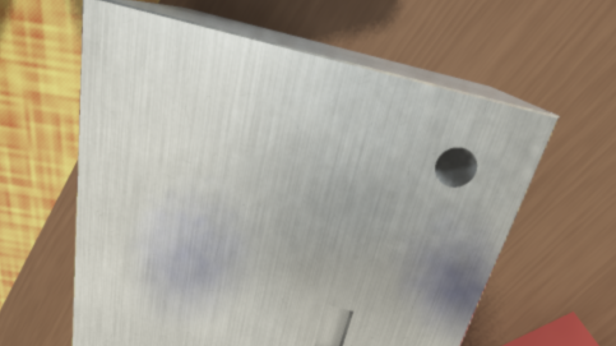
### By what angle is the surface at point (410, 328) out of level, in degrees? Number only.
0

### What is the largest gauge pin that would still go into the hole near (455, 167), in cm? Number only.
1.0

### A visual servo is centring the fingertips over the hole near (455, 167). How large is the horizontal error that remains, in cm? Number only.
6.4

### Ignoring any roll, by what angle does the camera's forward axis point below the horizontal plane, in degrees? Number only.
72

